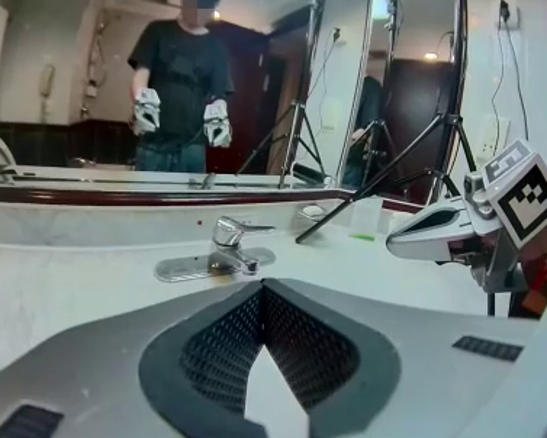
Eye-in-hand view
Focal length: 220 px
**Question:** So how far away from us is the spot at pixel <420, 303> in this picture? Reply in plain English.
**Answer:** The distance between the camera and the spot at pixel <420, 303> comes out to 463 millimeters.

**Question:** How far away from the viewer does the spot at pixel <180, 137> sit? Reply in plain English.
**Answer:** The z-distance from the camera to the spot at pixel <180, 137> is 978 millimeters.

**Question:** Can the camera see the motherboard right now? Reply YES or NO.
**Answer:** NO

